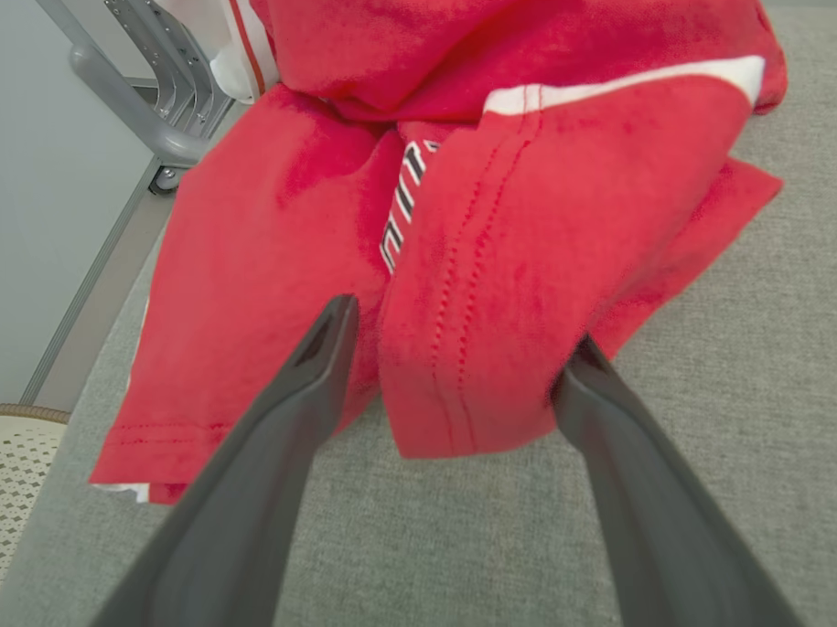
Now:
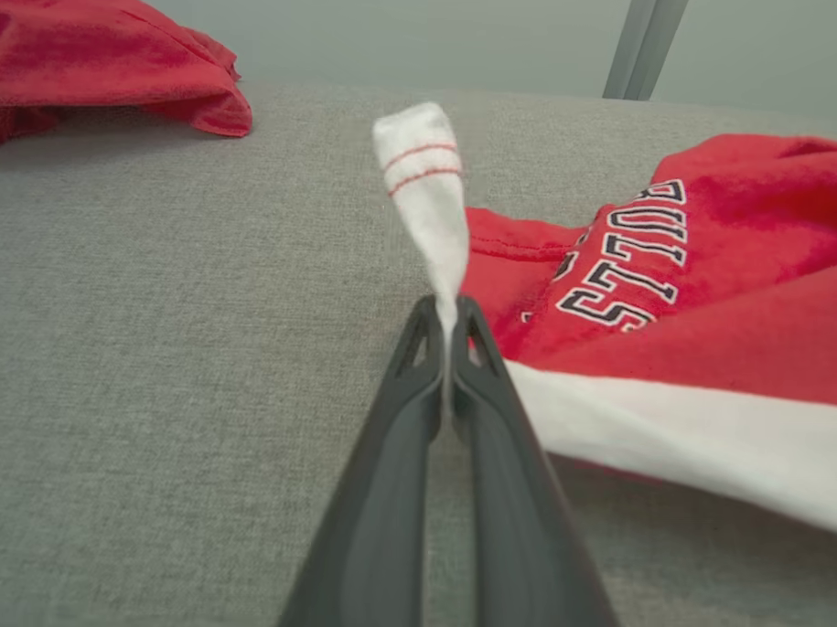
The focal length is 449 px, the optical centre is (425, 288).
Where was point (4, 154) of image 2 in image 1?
hidden
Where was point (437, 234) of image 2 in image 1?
moved
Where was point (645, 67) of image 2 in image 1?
out of view
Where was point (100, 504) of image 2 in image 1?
out of view
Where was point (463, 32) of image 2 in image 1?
out of view
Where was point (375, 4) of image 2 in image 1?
out of view
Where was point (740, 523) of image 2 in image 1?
out of view
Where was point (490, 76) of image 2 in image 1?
out of view
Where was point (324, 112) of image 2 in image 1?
out of view
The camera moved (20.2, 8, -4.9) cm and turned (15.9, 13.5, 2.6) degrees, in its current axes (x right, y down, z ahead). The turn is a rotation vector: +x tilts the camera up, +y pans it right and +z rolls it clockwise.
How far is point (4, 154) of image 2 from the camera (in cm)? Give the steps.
Match in image 1: hidden, so can't triangulate
Estimated depth ≈ 24.3 cm
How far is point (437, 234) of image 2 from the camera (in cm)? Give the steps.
Match in image 1: it moved, so can't triangulate
Estimated depth ≈ 9.8 cm
